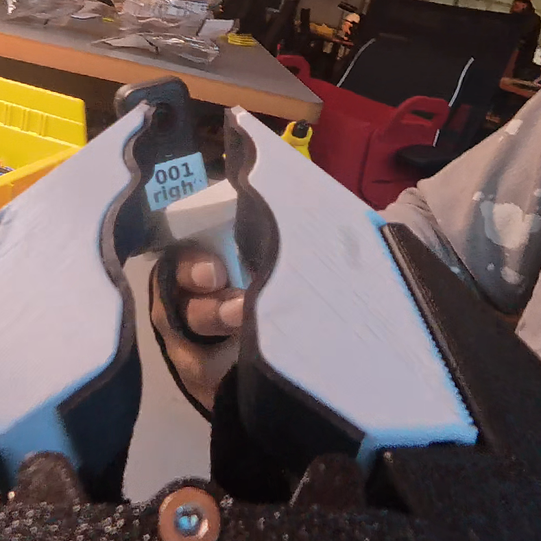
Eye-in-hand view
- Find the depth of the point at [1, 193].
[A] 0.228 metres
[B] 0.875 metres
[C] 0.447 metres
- [C]
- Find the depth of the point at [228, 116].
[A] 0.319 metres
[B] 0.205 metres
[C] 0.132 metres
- [C]
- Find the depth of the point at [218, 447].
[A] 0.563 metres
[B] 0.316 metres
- [B]
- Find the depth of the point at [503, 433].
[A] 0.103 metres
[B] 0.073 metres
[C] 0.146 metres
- [B]
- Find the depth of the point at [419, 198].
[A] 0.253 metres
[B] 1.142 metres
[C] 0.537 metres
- [C]
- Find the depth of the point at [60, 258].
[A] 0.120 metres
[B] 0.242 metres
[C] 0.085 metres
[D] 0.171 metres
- [C]
